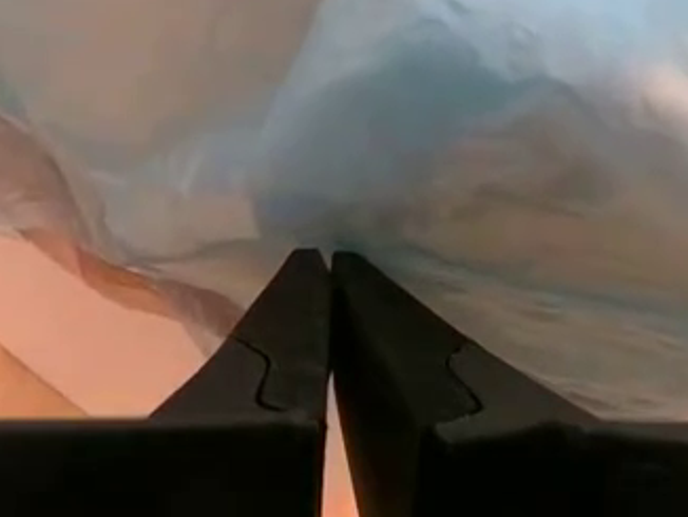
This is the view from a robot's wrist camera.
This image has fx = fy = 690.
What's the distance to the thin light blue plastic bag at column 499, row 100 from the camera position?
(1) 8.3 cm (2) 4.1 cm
(1)
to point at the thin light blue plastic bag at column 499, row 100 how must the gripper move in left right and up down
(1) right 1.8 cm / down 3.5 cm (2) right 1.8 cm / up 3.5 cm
(2)
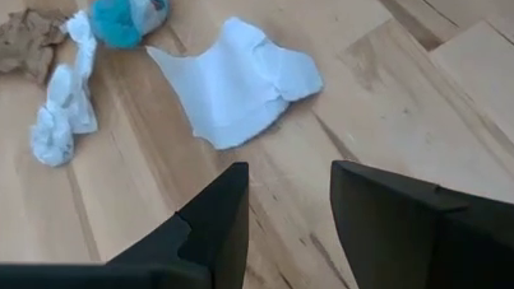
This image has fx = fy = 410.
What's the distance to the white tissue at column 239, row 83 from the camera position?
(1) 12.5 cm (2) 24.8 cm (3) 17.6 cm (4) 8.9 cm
(2)
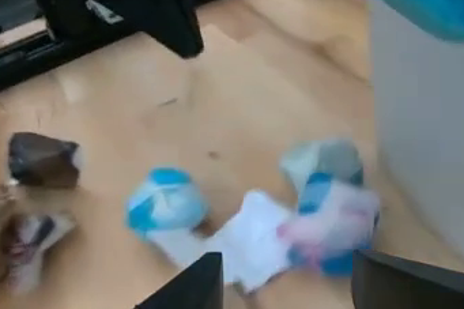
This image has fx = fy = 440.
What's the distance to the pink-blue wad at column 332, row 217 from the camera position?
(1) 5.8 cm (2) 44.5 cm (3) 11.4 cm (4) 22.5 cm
(4)
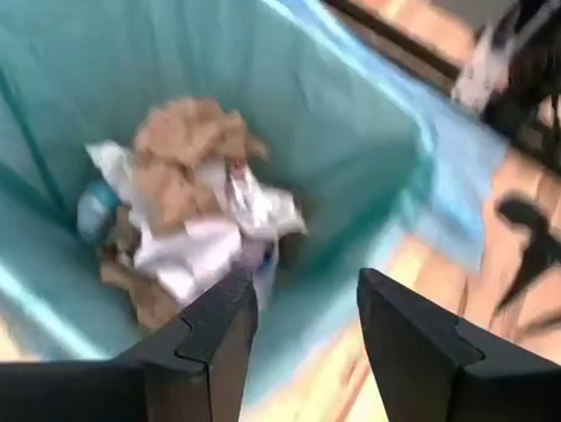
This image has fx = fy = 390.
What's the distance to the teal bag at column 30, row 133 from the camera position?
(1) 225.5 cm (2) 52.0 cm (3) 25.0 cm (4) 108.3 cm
(3)
